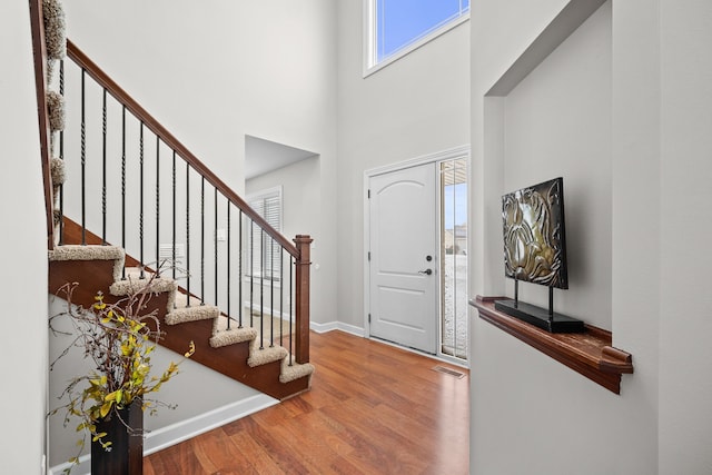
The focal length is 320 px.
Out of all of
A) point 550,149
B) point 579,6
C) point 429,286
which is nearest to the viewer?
point 579,6

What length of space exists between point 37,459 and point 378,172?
3.51 m

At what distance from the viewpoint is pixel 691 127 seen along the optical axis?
0.65 metres

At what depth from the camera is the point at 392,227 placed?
3746 mm

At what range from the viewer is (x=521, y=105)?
4.81ft

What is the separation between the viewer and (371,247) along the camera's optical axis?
13.1 feet

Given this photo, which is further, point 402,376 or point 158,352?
point 402,376

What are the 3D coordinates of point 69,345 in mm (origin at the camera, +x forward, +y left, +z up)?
(1616, 1458, -549)

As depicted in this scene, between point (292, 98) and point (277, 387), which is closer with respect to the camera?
point (277, 387)

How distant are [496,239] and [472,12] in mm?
1200

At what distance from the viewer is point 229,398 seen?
84.6 inches

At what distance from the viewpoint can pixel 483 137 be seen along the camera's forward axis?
1.60 meters

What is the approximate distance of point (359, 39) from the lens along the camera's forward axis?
4152 millimetres

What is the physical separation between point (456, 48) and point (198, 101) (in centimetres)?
261

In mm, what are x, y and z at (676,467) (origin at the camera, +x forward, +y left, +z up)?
(656, -663, -476)

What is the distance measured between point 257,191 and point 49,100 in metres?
4.54

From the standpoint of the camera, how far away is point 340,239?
173 inches

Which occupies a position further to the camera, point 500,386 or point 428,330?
point 428,330

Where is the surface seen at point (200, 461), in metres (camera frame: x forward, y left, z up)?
(1.78, 0.87, -1.26)

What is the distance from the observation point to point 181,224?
118 inches

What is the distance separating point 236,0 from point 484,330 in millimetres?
4042

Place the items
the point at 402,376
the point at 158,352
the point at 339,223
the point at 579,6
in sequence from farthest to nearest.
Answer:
the point at 339,223
the point at 402,376
the point at 158,352
the point at 579,6

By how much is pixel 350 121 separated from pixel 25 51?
152 inches
